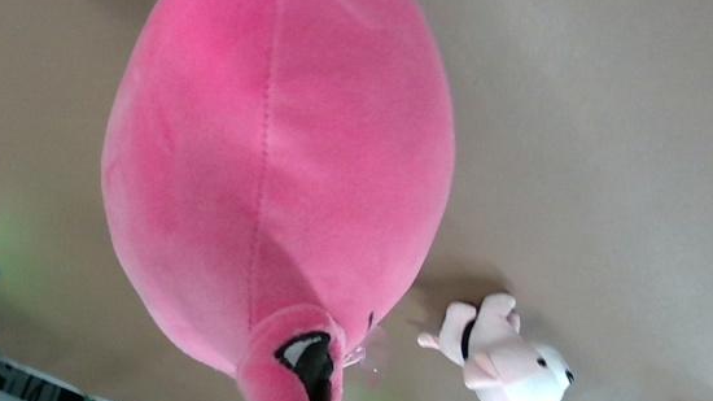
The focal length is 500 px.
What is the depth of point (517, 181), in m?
0.537
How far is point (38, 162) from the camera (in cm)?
50.9
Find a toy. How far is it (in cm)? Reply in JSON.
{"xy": [281, 156], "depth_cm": 17.5}
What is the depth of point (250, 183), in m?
0.173
